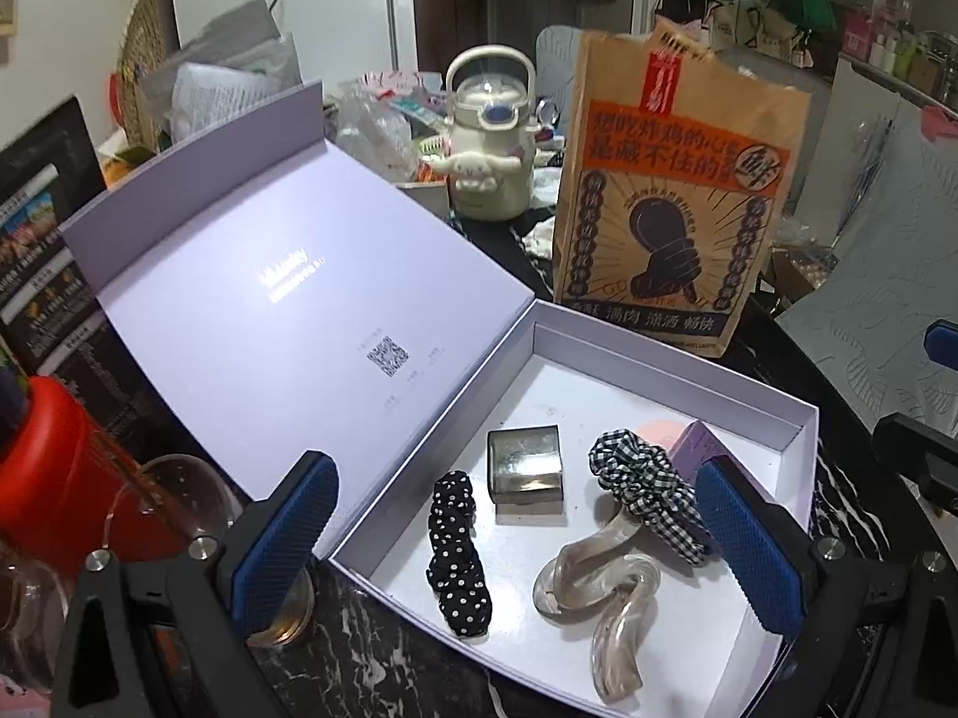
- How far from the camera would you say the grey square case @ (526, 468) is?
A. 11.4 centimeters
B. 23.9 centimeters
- B
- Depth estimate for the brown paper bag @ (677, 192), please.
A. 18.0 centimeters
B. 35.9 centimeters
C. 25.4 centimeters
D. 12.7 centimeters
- C
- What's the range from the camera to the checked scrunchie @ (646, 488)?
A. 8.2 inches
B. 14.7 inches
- A
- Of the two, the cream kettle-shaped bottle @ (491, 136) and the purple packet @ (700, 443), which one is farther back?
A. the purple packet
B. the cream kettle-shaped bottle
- B
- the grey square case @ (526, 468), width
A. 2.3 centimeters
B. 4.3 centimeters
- B
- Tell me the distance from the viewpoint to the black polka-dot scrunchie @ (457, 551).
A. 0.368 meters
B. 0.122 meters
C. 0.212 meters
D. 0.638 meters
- C
